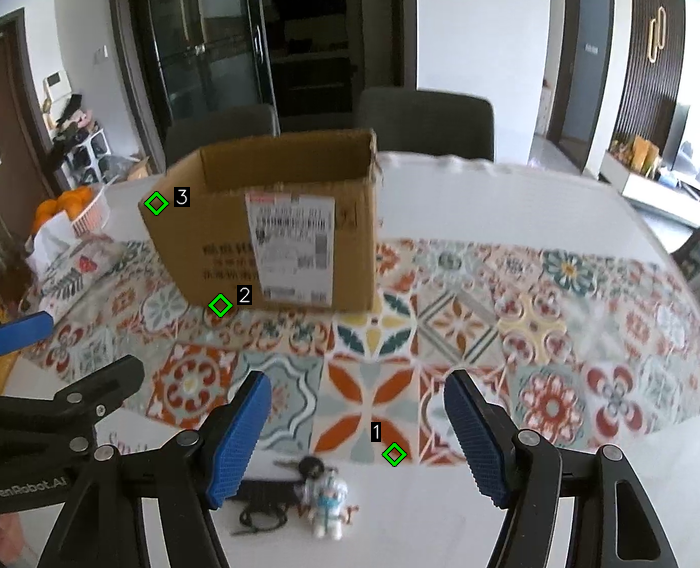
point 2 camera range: 35 cm
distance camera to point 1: 23 cm
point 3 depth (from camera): 25 cm
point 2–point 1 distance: 25 cm
